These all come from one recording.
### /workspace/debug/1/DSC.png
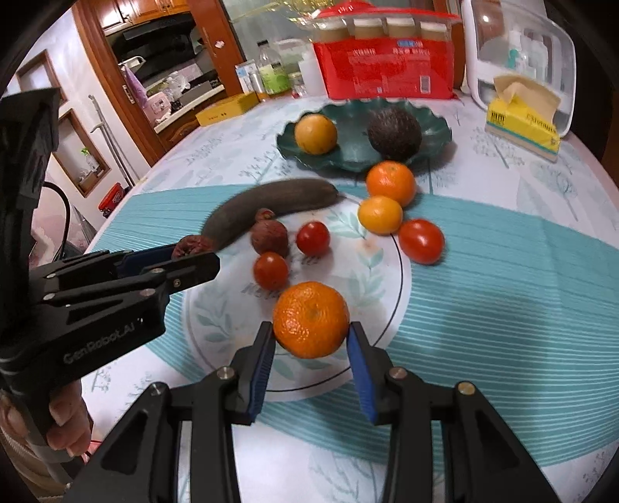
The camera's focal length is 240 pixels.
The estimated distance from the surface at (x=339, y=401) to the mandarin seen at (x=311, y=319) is 6.5 cm.
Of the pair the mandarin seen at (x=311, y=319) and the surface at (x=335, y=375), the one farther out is the surface at (x=335, y=375).
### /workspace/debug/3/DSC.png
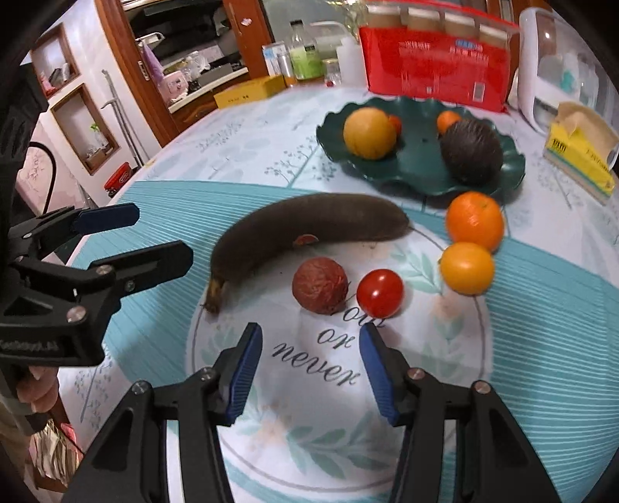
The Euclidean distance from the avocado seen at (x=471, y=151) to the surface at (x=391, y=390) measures 18.2 cm.
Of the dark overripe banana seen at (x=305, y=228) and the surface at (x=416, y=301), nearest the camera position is the surface at (x=416, y=301).
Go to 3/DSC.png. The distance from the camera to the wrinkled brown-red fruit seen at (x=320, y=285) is 12.4 cm.
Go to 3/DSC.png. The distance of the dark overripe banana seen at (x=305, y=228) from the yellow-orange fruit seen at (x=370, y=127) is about 12.1 cm.
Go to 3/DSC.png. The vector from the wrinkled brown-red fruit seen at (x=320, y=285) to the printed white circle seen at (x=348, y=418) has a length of 7.5 cm.
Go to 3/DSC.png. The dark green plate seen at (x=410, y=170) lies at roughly 19.8 cm from the camera.
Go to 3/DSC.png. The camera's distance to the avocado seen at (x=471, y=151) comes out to 14.0 cm.
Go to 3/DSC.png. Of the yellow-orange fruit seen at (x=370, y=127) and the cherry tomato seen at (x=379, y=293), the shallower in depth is the cherry tomato.
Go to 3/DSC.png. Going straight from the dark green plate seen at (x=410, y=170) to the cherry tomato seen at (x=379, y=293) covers 14.3 cm.
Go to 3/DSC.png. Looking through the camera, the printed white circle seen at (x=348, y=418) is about 10.6 cm away.
